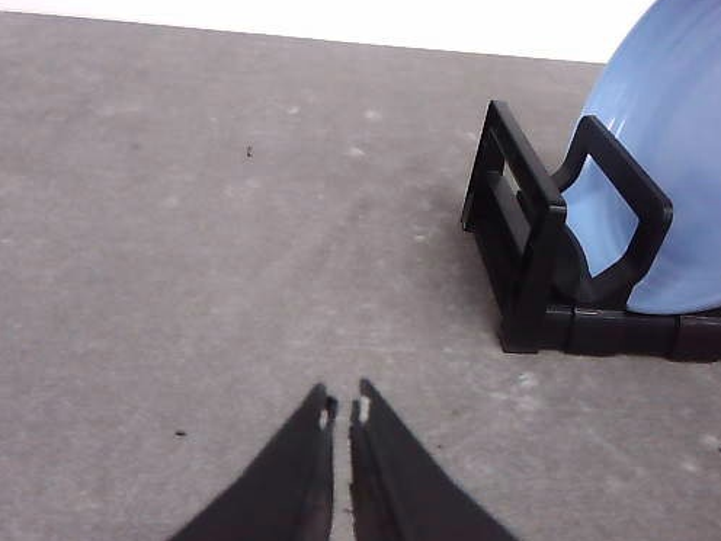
* **the surface at (2, 374) camera range:** 27 centimetres
* **viewer distance to the surface at (675, 172):** 35 centimetres
* **lens-to-surface at (387, 242) distance:** 38 centimetres
* **nearer item, the surface at (86, 323) vs the surface at (358, 50):** the surface at (86, 323)
* **larger camera distance the surface at (704, 198) or the surface at (553, 194):** the surface at (704, 198)
* **direct distance the surface at (553, 194)–the surface at (704, 198):** 10 centimetres
